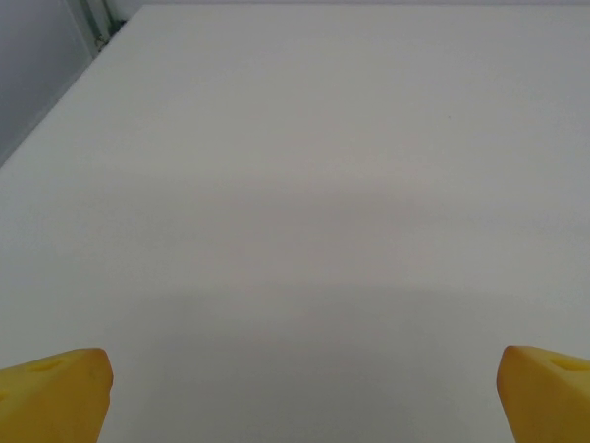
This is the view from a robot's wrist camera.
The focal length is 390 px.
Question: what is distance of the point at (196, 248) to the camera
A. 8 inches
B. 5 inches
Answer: A. 8 inches

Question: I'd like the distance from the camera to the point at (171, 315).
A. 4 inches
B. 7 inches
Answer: B. 7 inches

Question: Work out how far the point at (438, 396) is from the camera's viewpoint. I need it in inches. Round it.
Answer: 6 inches

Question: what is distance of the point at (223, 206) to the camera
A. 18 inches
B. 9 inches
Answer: B. 9 inches

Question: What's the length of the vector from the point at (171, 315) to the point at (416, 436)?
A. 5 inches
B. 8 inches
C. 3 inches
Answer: A. 5 inches

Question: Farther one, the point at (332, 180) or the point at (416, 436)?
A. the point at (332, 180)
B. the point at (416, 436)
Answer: A. the point at (332, 180)

